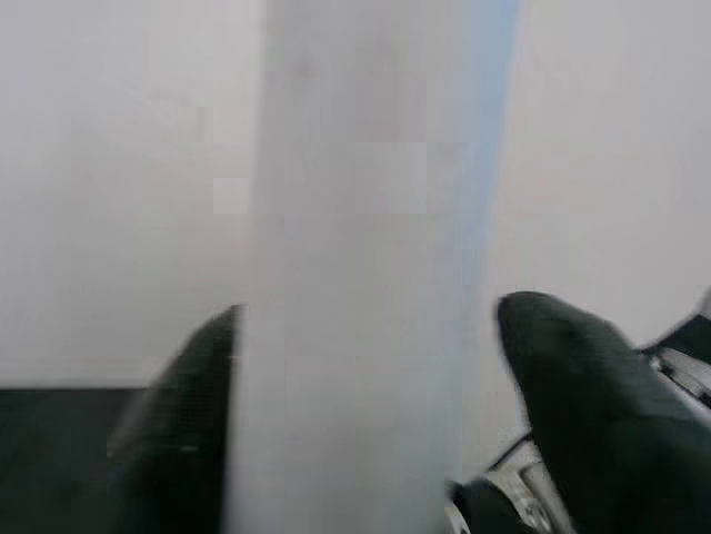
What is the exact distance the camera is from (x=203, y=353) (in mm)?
71

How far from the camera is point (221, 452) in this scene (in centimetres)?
6.6

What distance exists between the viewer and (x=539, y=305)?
8.9 cm

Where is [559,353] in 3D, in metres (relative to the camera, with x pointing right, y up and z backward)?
(0.033, -0.014, -0.074)

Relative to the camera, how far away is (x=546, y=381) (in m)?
0.08

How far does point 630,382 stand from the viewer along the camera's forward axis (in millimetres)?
63

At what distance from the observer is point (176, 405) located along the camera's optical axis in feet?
0.21

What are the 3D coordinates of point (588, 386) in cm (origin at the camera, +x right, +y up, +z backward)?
(3.4, -1.8, -6.7)

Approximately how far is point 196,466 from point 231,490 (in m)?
0.01

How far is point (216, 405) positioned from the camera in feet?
0.22

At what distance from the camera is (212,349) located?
0.235 ft

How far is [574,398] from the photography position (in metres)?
0.07

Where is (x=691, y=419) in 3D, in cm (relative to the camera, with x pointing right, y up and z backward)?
(4.4, -2.0, -5.9)
